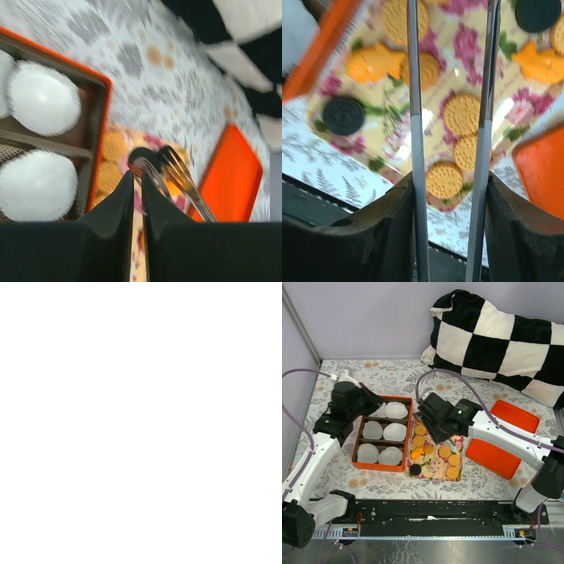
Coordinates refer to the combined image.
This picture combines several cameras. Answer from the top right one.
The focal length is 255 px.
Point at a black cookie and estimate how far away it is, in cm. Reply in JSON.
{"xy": [537, 12], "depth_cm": 25.7}
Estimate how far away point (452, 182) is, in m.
0.32
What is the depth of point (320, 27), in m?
0.21
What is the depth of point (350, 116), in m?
0.28
